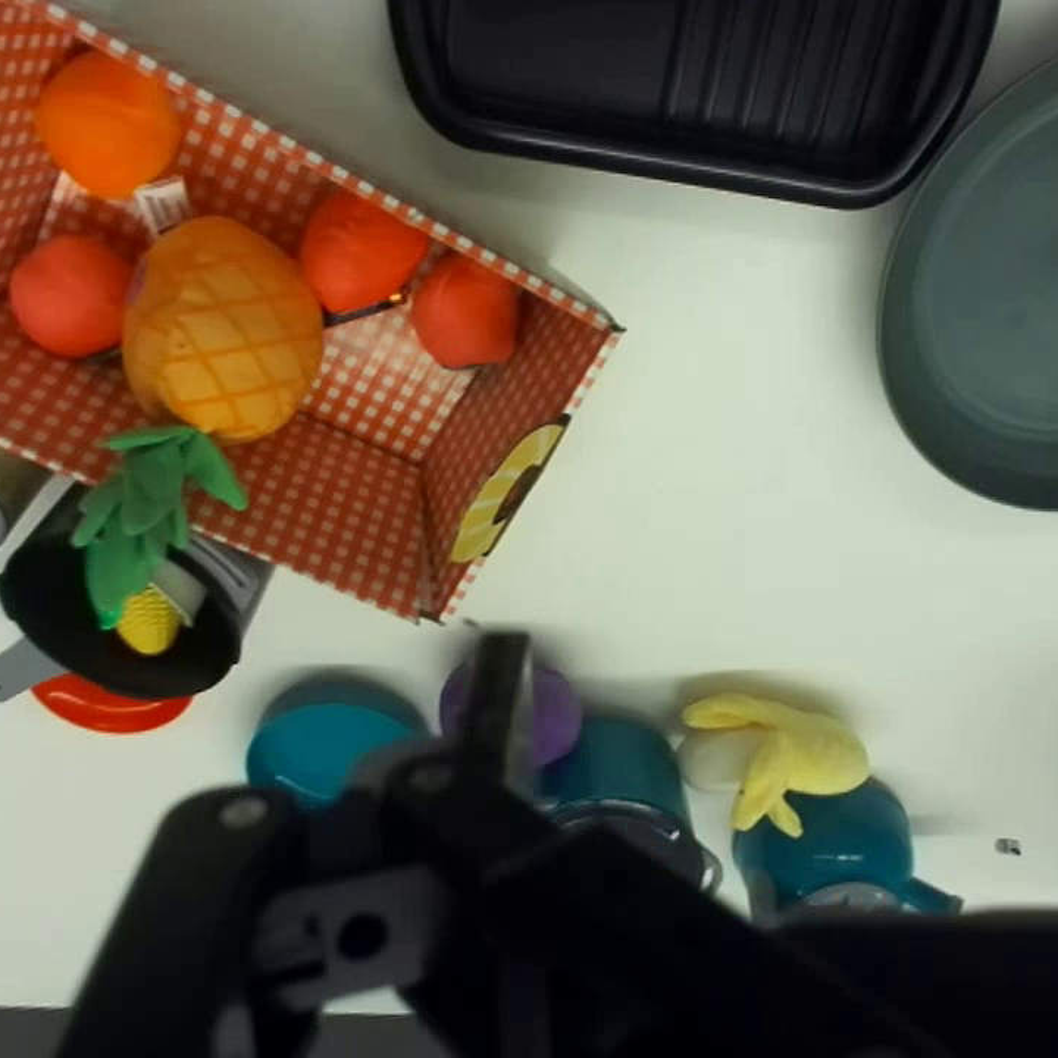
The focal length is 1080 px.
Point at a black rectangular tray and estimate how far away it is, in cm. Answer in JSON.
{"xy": [763, 97], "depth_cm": 49.4}
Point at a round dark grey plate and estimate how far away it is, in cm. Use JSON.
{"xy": [1045, 274], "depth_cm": 54.7}
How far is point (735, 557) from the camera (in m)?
0.639
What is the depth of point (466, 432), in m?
0.541
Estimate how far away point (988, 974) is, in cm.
8.9
